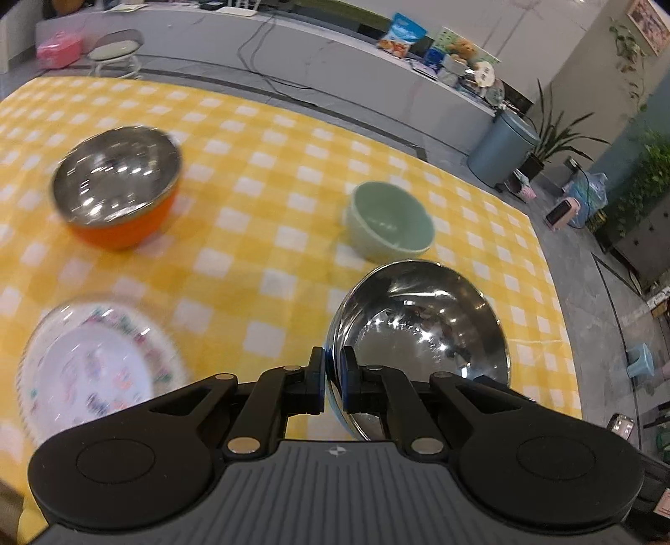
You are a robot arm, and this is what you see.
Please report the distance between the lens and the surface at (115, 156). The surface at (115, 156) sits about 223 mm away.
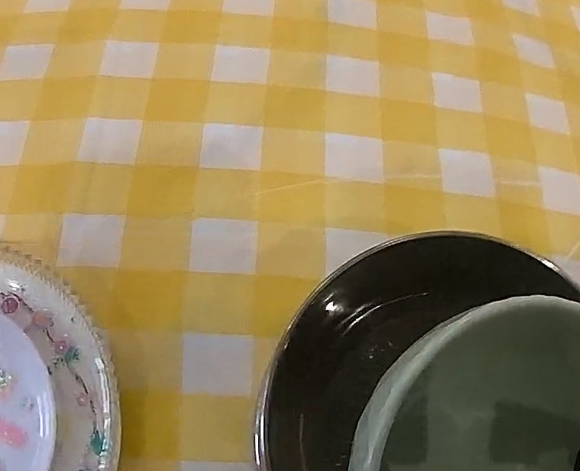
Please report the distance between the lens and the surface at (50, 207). The surface at (50, 207) sits about 269 mm away.
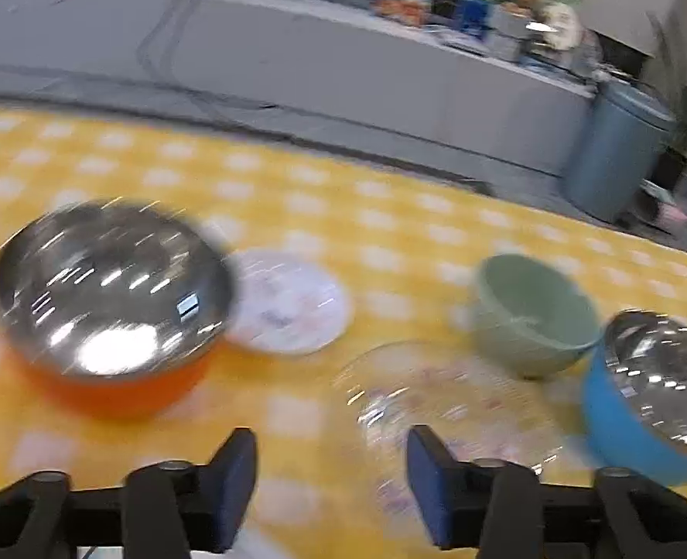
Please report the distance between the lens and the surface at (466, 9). The surface at (466, 9) sits about 1699 mm away.
